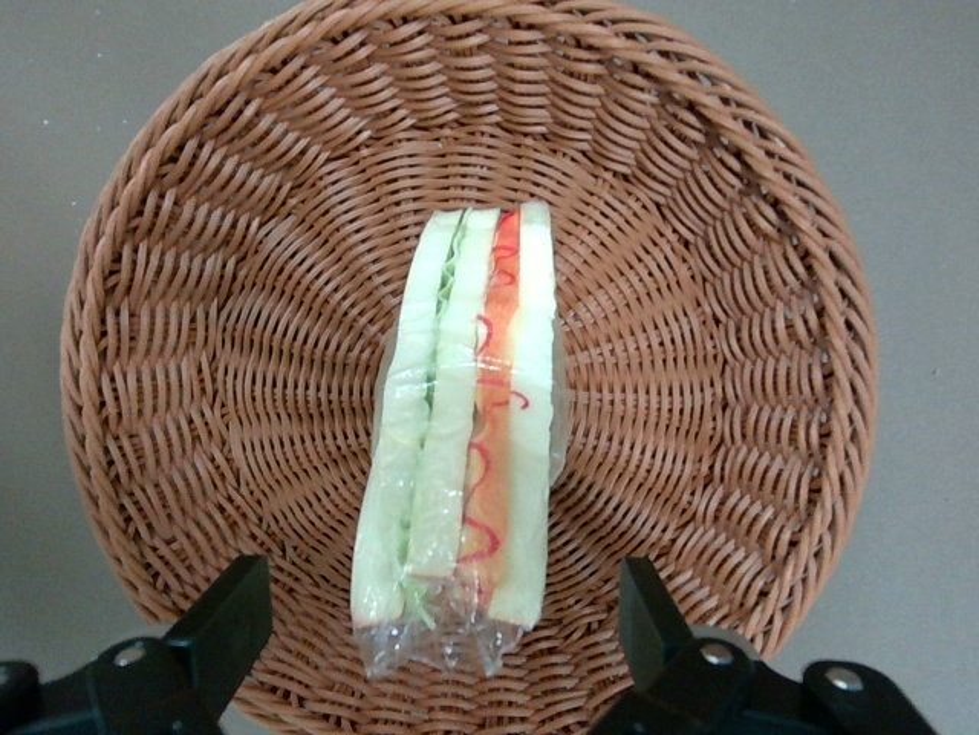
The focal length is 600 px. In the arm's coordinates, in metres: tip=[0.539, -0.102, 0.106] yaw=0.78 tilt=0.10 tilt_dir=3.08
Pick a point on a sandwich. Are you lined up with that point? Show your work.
Sandwich: pixel (461, 460)
Going straight down, the gripper lands at: (449, 565)
Offset right in the picture ~ 0.003 m
Offset up in the picture ~ 0.030 m
Picture right, in the arm's axes = (cos(yaw), sin(yaw)) = (cos(0.78), sin(0.78)) = (0.711, 0.703)
Picture up, in the arm's axes = (-sin(yaw), cos(yaw)) = (-0.703, 0.711)
Move = offset right * picture right + offset up * picture up = 0.003 * (0.711, 0.703) + 0.030 * (-0.703, 0.711) = (-0.019, 0.023) m
Goal = tip + move = (0.539, -0.102) + (-0.019, 0.023) = (0.520, -0.079) m
Distance to move = sqrt((-0.019)**2 + 0.023**2) = 0.030 m
Lined up (within 0.02 m)? 0.030 >= 0.02, so no
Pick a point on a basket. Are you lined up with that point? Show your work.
Basket: pixel (733, 274)
Going straight down, the gripper lands at: (449, 565)
Offset right in the picture ~ 0.101 m
Offset up in the picture ~ 0.083 m
Picture right, in the arm's axes = (cos(yaw), sin(yaw)) = (cos(0.78), sin(0.78)) = (0.711, 0.703)
Picture up, in the arm's axes = (-sin(yaw), cos(yaw)) = (-0.703, 0.711)
Move = offset right * picture right + offset up * picture up = 0.101 * (0.711, 0.703) + 0.083 * (-0.703, 0.711) = (0.013, 0.130) m
Goal = tip + move = (0.539, -0.102) + (0.013, 0.130) = (0.552, 0.028) m
Distance to move = sqrt(0.013**2 + 0.130**2) = 0.131 m
Lined up (within 0.02 m)? 0.131 >= 0.02, so no
